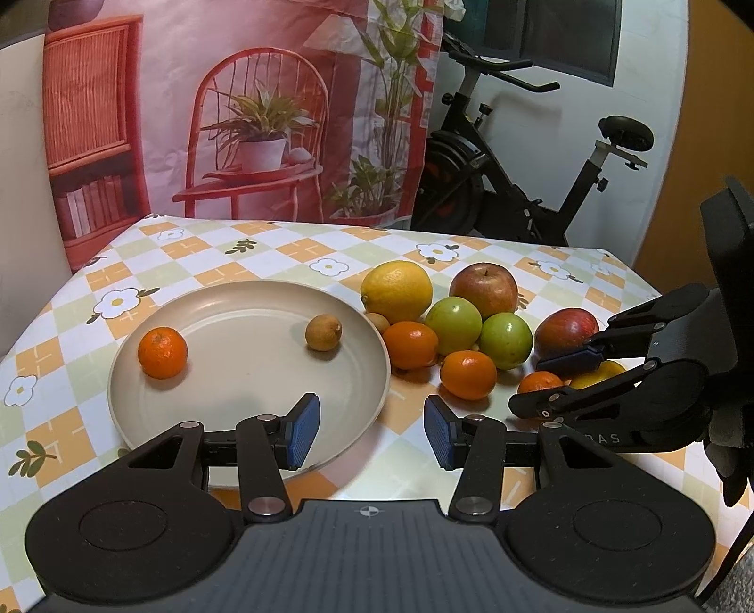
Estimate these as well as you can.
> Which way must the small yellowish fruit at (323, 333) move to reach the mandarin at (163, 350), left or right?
Left
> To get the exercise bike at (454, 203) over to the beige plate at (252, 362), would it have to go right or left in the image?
Left
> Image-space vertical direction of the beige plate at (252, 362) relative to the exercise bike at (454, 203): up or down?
Down
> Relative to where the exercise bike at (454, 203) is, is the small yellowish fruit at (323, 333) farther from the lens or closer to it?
Closer
